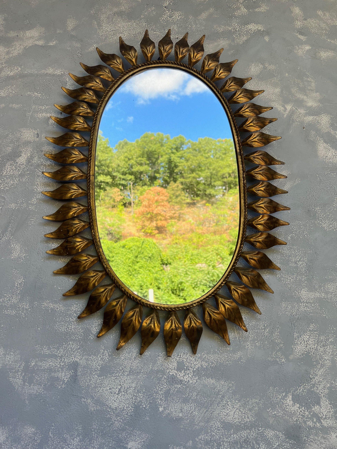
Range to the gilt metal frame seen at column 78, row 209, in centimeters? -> 71.3
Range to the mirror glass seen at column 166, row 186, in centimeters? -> 73.0
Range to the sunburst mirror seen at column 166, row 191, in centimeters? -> 72.9
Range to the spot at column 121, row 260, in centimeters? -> 71.6
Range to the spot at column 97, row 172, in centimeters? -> 72.2
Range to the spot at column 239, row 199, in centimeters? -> 74.1
